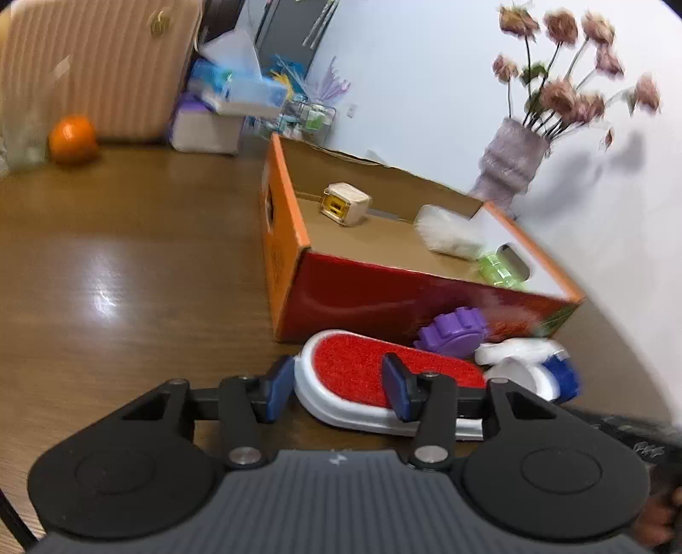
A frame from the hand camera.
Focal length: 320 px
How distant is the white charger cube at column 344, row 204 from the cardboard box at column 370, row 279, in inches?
Around 7.2 inches, point to point.
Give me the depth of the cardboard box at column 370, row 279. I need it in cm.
17.3 centimetres, roughly.
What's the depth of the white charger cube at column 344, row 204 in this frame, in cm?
Approximately 33.5 centimetres.
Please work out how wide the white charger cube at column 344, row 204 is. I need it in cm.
Looks like 5.5 centimetres.
